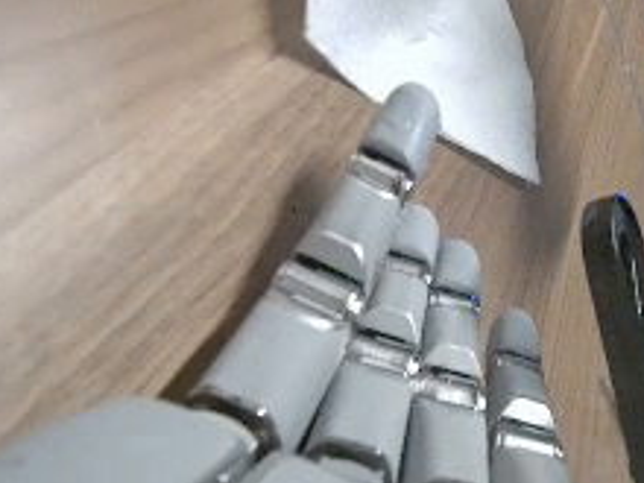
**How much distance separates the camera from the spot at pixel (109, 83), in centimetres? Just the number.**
13.5

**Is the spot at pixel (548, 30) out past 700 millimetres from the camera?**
no

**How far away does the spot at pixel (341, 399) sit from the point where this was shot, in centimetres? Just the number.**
10.0

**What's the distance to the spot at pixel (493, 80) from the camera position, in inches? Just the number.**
10.0

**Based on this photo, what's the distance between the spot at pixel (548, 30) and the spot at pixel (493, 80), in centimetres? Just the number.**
9.6

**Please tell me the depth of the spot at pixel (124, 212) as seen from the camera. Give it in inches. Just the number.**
5.0

